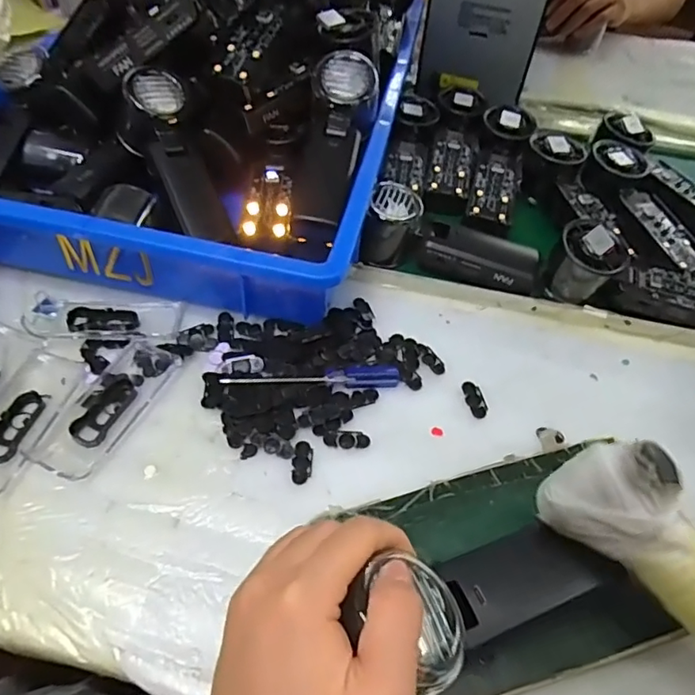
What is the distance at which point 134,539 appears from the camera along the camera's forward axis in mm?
315

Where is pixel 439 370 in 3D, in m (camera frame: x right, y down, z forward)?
(0.068, 0.017, 0.404)

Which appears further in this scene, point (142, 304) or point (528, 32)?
point (528, 32)

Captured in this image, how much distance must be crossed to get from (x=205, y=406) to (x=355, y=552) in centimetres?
19.1

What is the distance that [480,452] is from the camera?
0.36 meters

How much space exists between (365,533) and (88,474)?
0.20 m

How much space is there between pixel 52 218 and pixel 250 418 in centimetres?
20.1

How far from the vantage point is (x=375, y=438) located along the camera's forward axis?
0.37m

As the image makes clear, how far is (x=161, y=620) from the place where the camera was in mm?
288

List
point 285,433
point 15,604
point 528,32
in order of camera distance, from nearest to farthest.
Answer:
point 15,604 → point 285,433 → point 528,32

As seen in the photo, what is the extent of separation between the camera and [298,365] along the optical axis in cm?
39.6

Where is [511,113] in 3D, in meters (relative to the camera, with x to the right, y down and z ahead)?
(0.172, -0.245, 0.574)

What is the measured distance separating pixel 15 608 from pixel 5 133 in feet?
1.28

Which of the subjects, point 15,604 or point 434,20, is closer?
point 15,604

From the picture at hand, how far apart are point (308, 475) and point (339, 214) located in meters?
0.20

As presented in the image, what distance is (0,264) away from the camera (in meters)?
0.45

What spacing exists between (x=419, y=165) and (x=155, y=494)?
0.40 m

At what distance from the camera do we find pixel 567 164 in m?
0.53

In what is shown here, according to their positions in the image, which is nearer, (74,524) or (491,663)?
(491,663)

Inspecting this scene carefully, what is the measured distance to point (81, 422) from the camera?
357 mm

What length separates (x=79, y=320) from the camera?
1.359 ft

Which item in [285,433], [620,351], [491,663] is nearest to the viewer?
[491,663]

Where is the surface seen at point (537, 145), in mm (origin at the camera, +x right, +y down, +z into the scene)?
(189, -200, 543)
